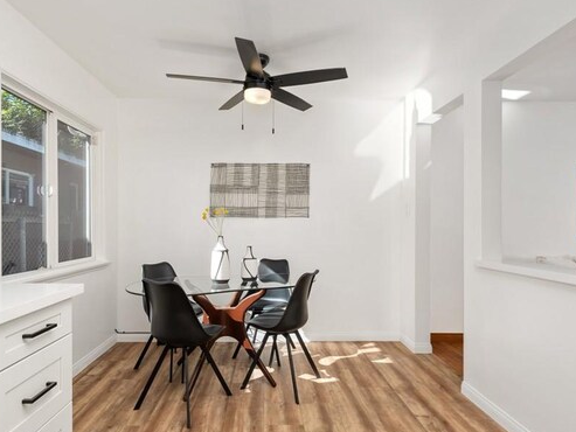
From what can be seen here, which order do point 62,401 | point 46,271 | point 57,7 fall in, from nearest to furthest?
point 62,401 → point 57,7 → point 46,271

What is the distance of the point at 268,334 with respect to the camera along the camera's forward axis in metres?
2.66

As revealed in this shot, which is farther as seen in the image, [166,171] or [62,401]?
[166,171]

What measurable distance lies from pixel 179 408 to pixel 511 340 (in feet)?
7.11

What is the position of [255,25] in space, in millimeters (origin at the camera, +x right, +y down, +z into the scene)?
(-225, -1284, 2395)

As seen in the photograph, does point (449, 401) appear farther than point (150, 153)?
No

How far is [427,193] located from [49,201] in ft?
11.2

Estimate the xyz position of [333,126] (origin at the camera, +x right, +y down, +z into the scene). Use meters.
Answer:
(0.49, -0.98, 3.94)

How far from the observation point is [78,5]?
214cm

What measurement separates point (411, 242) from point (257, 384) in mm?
2061

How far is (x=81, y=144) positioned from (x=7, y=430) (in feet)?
9.09

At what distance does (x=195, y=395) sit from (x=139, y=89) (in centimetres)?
288

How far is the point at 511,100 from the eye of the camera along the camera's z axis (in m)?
3.97

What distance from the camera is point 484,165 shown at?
2519 millimetres

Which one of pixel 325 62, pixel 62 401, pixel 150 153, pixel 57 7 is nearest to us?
pixel 62 401

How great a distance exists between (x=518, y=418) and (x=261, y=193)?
277 centimetres

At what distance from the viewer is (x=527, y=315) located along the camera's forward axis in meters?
2.12

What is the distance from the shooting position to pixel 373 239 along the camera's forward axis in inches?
156

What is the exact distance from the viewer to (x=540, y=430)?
6.52ft

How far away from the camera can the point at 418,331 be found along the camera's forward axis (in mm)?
3572

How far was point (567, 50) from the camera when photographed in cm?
280

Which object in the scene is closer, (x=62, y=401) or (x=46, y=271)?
(x=62, y=401)

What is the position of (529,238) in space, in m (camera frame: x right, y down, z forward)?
(2.57, 0.25, 3.96)
